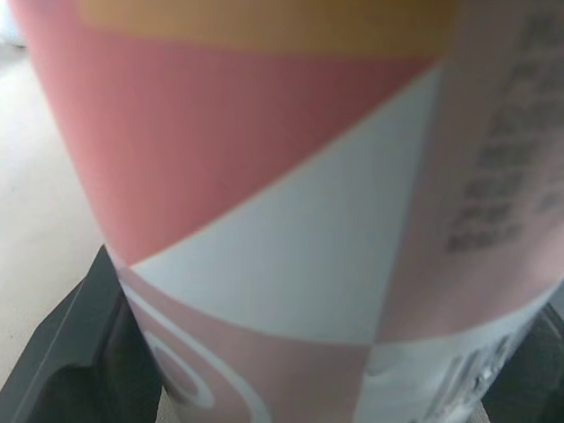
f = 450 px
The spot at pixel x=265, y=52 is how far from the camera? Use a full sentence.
The distance between the lens and the spot at pixel x=265, y=52 is 3.7 cm.
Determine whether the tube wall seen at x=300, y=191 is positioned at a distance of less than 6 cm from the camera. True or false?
True
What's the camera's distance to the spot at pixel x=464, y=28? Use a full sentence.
The range from the camera to the spot at pixel x=464, y=28 is 3.5 cm.
